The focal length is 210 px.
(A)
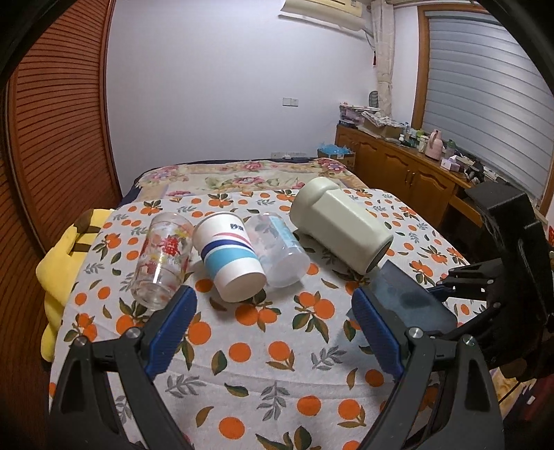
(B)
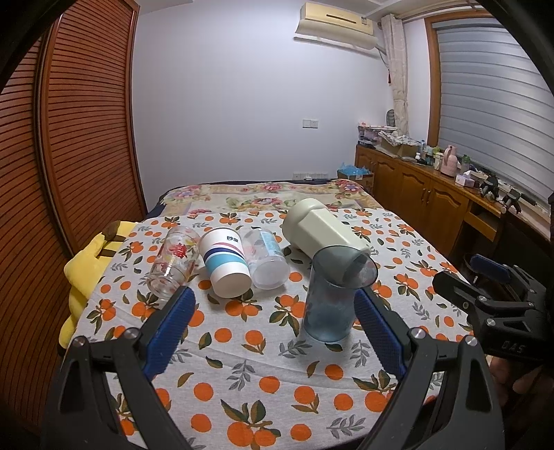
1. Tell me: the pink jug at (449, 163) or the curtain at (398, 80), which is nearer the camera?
The pink jug
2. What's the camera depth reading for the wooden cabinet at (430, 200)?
1288 mm
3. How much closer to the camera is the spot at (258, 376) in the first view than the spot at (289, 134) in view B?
1940 mm
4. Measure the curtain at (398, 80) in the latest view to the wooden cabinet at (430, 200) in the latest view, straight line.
1410 mm
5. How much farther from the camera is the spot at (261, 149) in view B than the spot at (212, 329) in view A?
1942 mm
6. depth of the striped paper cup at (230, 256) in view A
206 mm
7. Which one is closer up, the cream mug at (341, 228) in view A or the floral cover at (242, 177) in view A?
The cream mug
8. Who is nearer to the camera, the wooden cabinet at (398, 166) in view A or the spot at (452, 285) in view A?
The spot at (452, 285) in view A
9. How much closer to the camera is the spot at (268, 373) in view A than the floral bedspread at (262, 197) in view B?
1148 mm
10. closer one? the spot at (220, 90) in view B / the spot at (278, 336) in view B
The spot at (278, 336) in view B
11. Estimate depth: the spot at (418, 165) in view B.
1461 mm
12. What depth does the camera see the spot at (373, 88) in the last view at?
1904 mm
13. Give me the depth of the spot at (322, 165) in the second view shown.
2338 mm
